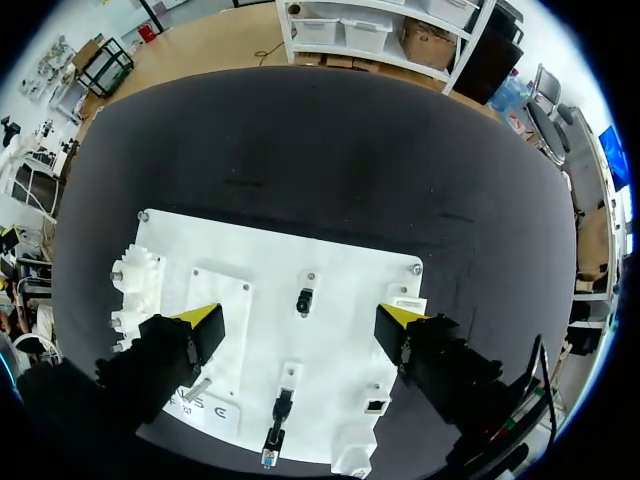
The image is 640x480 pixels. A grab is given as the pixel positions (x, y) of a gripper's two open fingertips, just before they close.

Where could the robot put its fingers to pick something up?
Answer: [[285, 296], [326, 301]]

